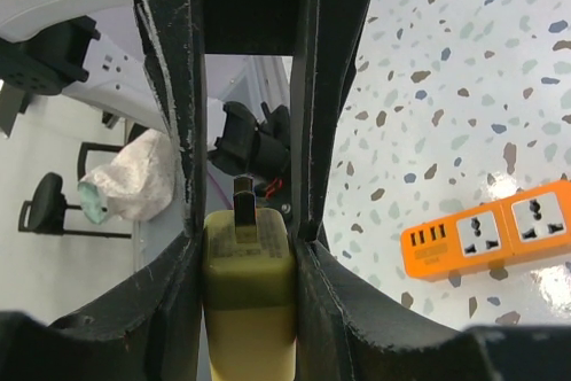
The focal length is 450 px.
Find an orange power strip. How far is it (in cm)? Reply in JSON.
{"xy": [545, 222], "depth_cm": 34.5}
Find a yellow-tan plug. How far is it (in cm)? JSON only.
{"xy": [249, 259], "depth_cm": 12.3}
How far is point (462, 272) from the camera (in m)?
0.409
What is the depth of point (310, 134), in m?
0.115
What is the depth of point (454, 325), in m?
0.034
